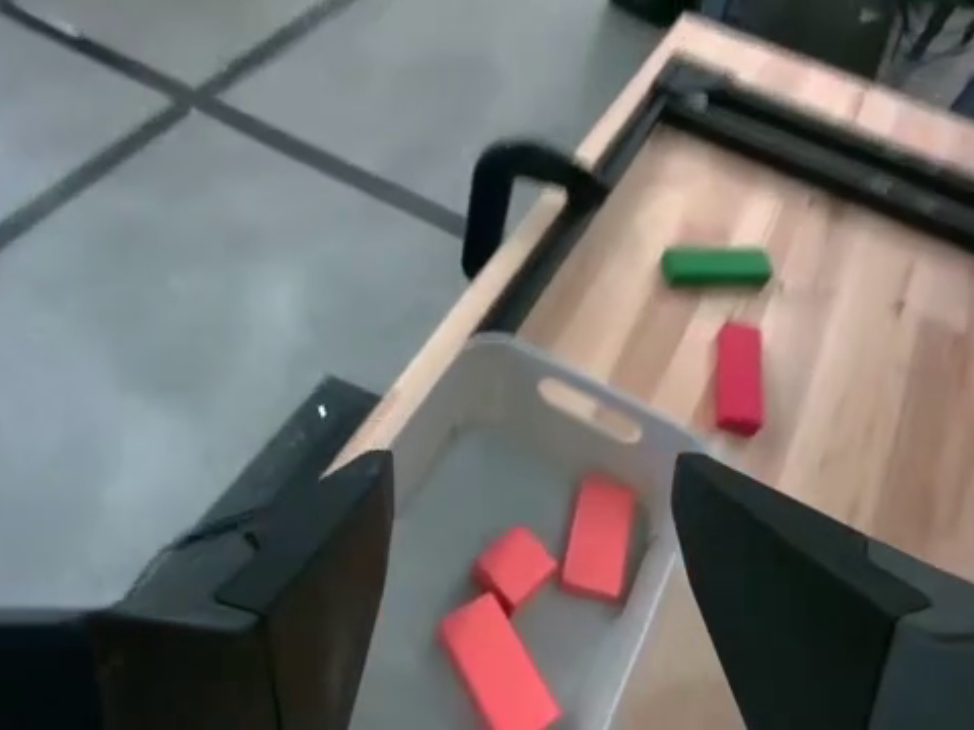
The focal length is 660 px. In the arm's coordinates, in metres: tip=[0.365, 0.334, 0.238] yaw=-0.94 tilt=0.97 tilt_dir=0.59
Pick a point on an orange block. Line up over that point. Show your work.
Orange block: pixel (605, 499)
Where the gripper would land: (479, 699)
Error right in the image ≈ 0.068 m
Error up in the image ≈ 0.101 m
Image right, in the arm's axes = (cos(yaw), sin(yaw)) = (cos(-0.94), sin(-0.94)) = (0.590, -0.808)
Image up, in the arm's axes = (-sin(yaw), cos(yaw)) = (0.808, 0.590)
Move = error right * image right + error up * image up = 0.068 * (0.590, -0.808) + 0.101 * (0.808, 0.590) = (0.122, 0.005) m
Goal = tip + move = (0.365, 0.334) + (0.122, 0.005) = (0.487, 0.339) m
Distance to move = sqrt(0.122^2 + 0.005^2) = 0.122 m
Already lined up (within 0.02 m)? 0.122 >= 0.02, so no
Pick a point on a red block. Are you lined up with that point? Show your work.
Red block: pixel (510, 692)
Where the gripper would land: (479, 699)
Error right in the image ≈ 0.013 m
Error up in the image ≈ 0.003 m
Image right, in the arm's axes = (cos(yaw), sin(yaw)) = (cos(-0.94), sin(-0.94)) = (0.590, -0.808)
Image up, in the arm's axes = (-sin(yaw), cos(yaw)) = (0.808, 0.590)
Move = error right * image right + error up * image up = 0.013 * (0.590, -0.808) + 0.003 * (0.808, 0.590) = (0.010, -0.009) m
Goal = tip + move = (0.365, 0.334) + (0.010, -0.009) = (0.375, 0.325) m
Distance to move = sqrt(0.010^2 + (-0.009)^2) = 0.013 m
Lined up (within 0.02 m)? 0.013 < 0.02, so yes
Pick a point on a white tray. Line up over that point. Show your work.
White tray: pixel (496, 453)
Where the gripper would land: (479, 699)
Error right in the image ≈ 0.008 m
Error up in the image ≈ 0.132 m
Image right, in the arm's axes = (cos(yaw), sin(yaw)) = (cos(-0.94), sin(-0.94)) = (0.590, -0.808)
Image up, in the arm's axes = (-sin(yaw), cos(yaw)) = (0.808, 0.590)
Move = error right * image right + error up * image up = 0.008 * (0.590, -0.808) + 0.132 * (0.808, 0.590) = (0.111, 0.071) m
Goal = tip + move = (0.365, 0.334) + (0.111, 0.071) = (0.476, 0.405) m
Distance to move = sqrt(0.111^2 + 0.071^2) = 0.132 m
Already lined up (within 0.02 m)? 0.132 >= 0.02, so no
